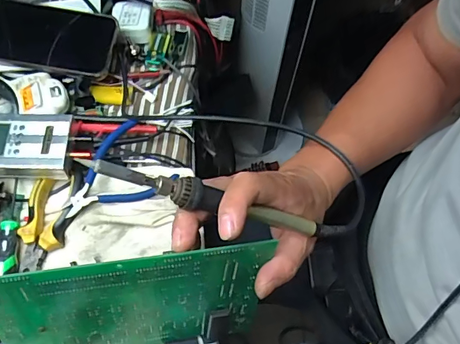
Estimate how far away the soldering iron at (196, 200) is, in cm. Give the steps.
Edges: (75, 160), (316, 230)
Physical size across the view ≈ 17.3 cm
Apparent size = √((316 − 75)² + (230 − 160)²) = 251 px
Focal length ≈ 420 px
Depth = focal length × physical size / apparent size = 420 × 17.3 / 251 = 28.9 cm
